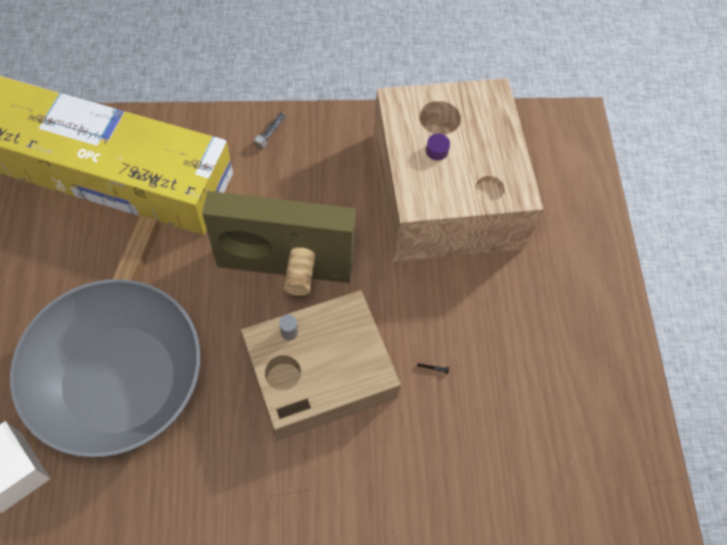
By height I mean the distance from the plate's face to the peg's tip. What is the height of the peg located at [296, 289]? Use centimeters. Roughly 4 cm
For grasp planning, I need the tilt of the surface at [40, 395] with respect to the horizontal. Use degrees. Roughly 52 degrees
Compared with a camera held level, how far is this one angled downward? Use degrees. Roughly 64 degrees
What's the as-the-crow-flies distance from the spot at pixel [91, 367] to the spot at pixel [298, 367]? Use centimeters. Roughly 18 cm
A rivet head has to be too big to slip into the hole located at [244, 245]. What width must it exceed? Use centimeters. Roughly 5 cm
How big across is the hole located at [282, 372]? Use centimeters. Roughly 3 cm
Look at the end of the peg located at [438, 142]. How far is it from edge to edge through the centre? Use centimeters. Roughly 2 cm
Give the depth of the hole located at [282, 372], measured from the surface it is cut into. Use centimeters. Roughly 2 cm
